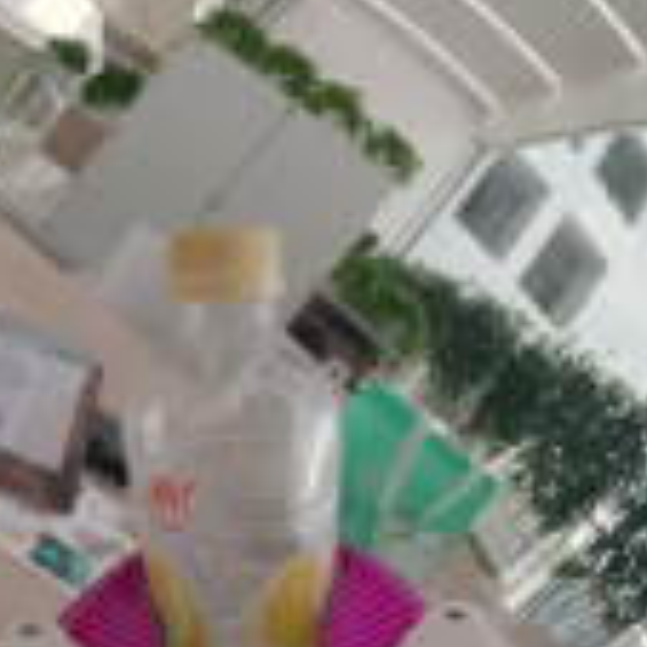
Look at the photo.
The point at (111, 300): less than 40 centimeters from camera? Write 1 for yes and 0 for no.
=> 0
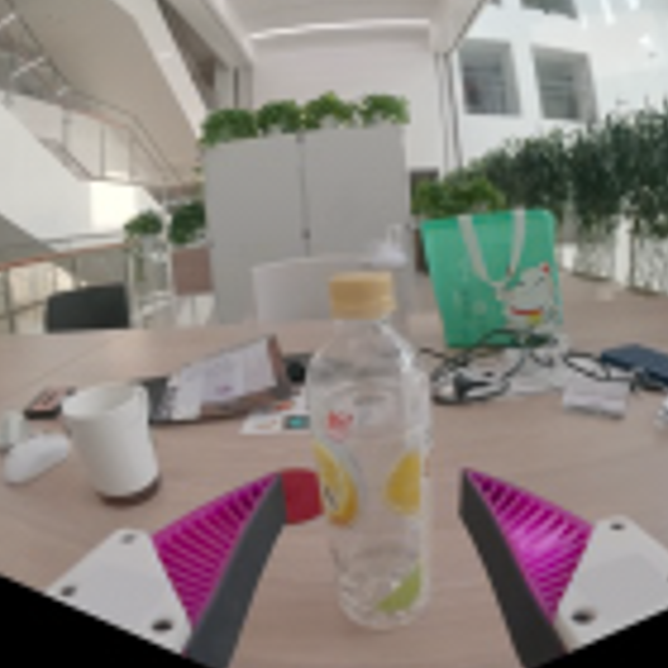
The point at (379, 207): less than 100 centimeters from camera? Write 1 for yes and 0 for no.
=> 0
